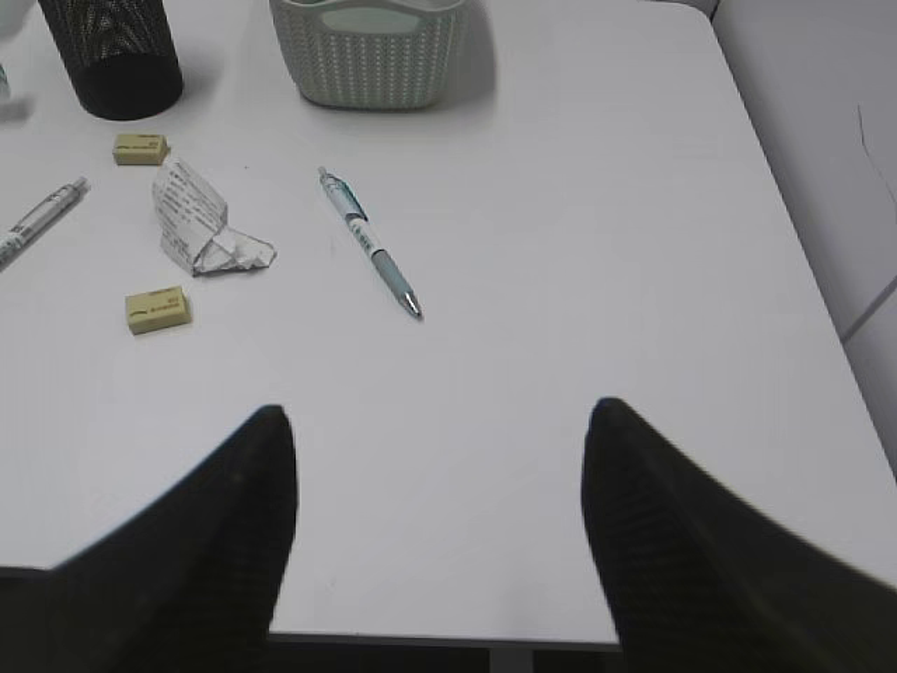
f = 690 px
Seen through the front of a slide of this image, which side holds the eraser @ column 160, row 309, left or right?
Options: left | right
left
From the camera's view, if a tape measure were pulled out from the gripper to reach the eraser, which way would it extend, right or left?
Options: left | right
left
